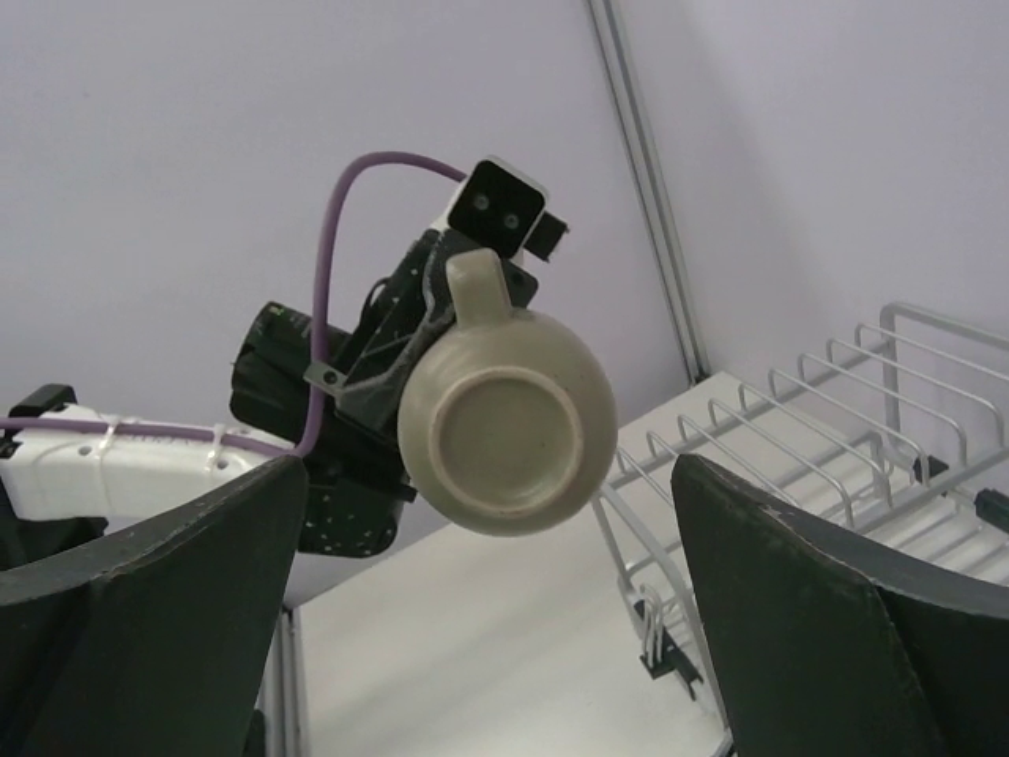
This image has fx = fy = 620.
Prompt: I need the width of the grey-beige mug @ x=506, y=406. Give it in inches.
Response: 2.4 inches

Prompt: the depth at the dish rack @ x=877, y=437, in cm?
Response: 61.4 centimetres

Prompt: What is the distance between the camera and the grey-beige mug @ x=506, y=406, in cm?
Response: 16.4 centimetres

